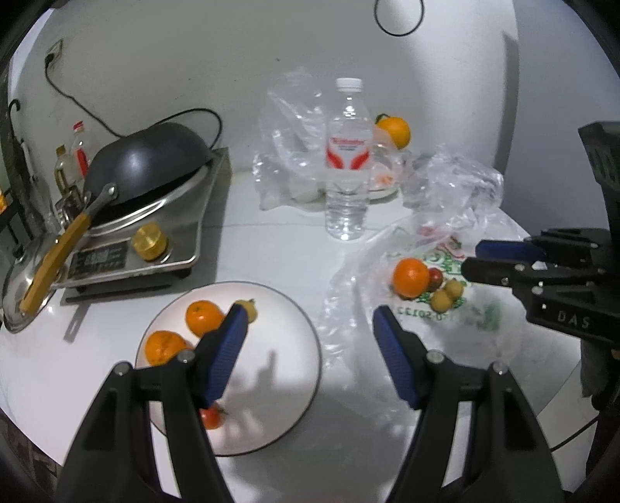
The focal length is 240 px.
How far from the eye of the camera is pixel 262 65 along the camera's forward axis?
448 mm

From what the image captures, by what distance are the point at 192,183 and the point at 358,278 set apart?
0.30m

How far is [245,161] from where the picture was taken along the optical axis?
0.60 metres

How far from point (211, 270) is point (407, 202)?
0.36 meters

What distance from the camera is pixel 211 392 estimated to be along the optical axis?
65mm

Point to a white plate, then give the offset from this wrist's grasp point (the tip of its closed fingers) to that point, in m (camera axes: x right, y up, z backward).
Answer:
[294, 348], offset (-0.013, -0.056, -0.076)

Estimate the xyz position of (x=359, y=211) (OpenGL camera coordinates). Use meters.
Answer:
(0.073, 0.055, -0.328)

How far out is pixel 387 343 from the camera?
0.09 m

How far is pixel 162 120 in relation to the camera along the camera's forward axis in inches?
18.37

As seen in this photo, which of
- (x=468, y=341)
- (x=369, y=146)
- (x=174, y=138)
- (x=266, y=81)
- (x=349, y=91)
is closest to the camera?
(x=468, y=341)

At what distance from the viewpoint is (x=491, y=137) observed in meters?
0.64

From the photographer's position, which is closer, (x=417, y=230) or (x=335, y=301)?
(x=335, y=301)

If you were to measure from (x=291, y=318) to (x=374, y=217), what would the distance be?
255 millimetres

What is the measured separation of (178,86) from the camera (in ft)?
1.41

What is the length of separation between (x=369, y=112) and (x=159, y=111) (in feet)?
1.88

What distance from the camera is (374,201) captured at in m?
0.44

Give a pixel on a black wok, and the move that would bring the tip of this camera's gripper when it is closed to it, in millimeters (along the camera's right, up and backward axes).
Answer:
[143,170], offset (-266, 163, -170)

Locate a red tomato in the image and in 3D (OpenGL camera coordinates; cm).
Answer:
(212,417), at (-7.4, -13.0, -13.8)

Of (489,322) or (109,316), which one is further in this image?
(109,316)

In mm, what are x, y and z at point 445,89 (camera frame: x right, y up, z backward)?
(433, 504, -525)
